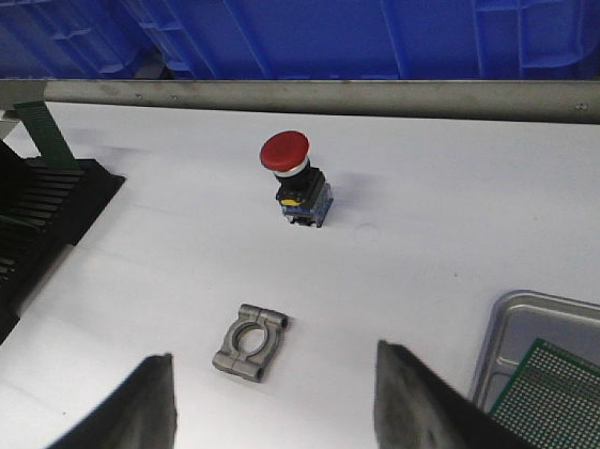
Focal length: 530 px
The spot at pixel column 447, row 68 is 0.042 metres above the tabletop.
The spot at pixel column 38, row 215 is 0.034 metres above the tabletop.
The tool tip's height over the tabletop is 0.220 metres.
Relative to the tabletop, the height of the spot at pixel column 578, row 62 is 0.041 metres.
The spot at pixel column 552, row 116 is 0.000 metres above the tabletop.
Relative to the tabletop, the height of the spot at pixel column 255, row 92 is 0.022 metres.
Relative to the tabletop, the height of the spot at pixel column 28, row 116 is 0.090 metres.
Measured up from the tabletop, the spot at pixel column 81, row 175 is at 0.037 metres.
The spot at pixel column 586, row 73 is 0.031 metres above the tabletop.
